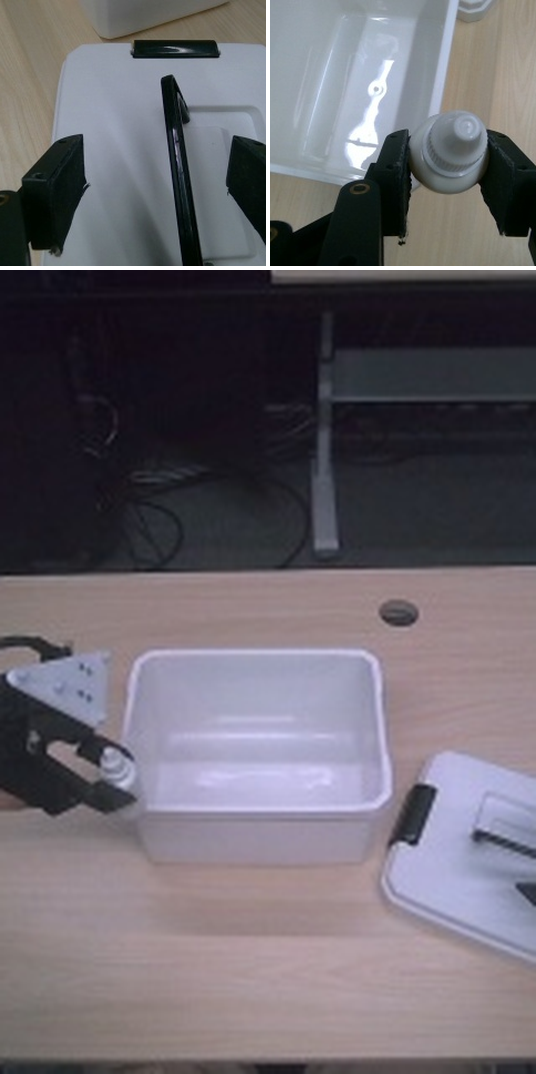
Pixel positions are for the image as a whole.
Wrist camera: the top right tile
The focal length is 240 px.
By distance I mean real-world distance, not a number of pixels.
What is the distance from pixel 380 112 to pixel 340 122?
5.3 cm

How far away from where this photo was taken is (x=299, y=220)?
0.974ft

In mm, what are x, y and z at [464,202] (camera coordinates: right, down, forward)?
(71, 80, 272)

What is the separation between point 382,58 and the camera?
329mm

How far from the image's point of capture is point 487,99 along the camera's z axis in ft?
0.968

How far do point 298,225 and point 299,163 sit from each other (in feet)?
0.240

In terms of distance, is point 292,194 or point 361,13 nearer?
point 292,194

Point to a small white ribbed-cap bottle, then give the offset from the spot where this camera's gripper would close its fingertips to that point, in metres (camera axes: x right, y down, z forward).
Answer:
[450, 152], offset (-0.004, -0.001, -0.034)

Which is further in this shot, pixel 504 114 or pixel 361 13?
pixel 361 13

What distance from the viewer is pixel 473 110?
29.4 cm

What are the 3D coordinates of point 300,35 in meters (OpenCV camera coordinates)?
(-0.119, -0.114, 0.290)

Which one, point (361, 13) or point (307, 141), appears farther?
point (361, 13)

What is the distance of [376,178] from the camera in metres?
0.076

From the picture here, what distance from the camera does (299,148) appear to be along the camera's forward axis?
31.3cm

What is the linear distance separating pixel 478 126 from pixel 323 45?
314mm

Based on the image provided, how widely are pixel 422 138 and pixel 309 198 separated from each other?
25.3 centimetres

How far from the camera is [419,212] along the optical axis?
10.91 inches

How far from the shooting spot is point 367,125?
1.018ft
